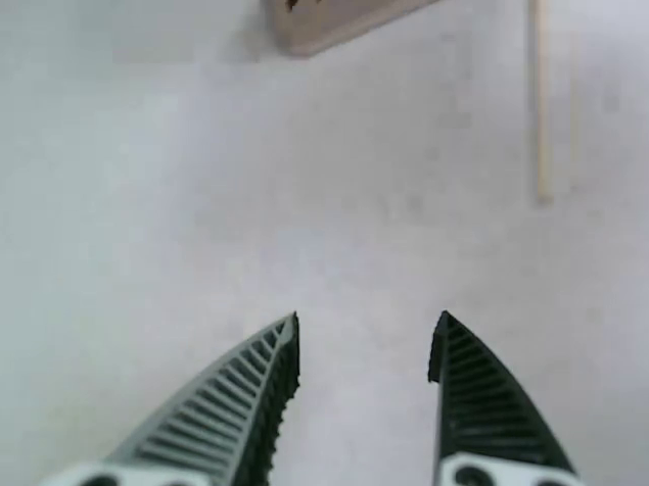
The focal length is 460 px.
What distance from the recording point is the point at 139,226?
257 millimetres

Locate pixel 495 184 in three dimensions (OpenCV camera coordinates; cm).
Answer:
(8.1, -2.8, 22.0)

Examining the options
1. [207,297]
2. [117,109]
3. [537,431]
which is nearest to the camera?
[537,431]

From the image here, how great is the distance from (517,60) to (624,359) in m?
0.148

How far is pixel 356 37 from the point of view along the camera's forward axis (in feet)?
0.840

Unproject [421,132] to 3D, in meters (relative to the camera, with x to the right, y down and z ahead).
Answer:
(0.049, -0.056, 0.234)

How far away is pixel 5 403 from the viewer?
24.8cm

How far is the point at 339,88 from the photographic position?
25.1 cm

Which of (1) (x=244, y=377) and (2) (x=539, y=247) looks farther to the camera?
(2) (x=539, y=247)

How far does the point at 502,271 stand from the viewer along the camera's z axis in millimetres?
210

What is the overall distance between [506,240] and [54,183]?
0.256m

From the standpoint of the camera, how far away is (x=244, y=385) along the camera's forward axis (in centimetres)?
10.0

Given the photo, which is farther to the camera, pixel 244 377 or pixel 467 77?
pixel 467 77

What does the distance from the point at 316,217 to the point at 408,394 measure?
95mm

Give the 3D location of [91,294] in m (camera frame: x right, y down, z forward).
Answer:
(-0.127, 0.028, 0.253)

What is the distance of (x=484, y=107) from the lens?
23.0cm

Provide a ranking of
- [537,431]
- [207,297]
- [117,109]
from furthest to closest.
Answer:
[117,109], [207,297], [537,431]

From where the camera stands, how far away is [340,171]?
23.9 centimetres

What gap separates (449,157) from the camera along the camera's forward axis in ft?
0.748

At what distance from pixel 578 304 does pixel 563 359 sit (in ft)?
0.081

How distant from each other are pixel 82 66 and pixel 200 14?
0.084 metres

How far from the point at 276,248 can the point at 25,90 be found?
0.691 ft

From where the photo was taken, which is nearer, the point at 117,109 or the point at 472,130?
the point at 472,130
